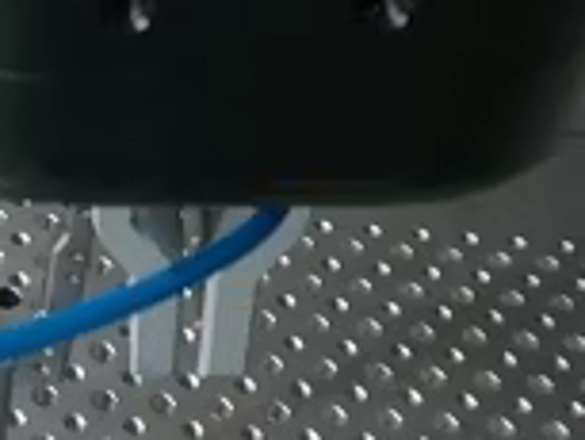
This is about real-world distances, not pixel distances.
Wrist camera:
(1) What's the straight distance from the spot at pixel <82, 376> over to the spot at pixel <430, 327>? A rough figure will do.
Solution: approx. 13 centimetres
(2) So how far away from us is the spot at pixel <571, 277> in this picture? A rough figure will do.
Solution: approx. 48 centimetres
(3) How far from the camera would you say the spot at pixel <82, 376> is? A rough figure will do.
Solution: approx. 39 centimetres
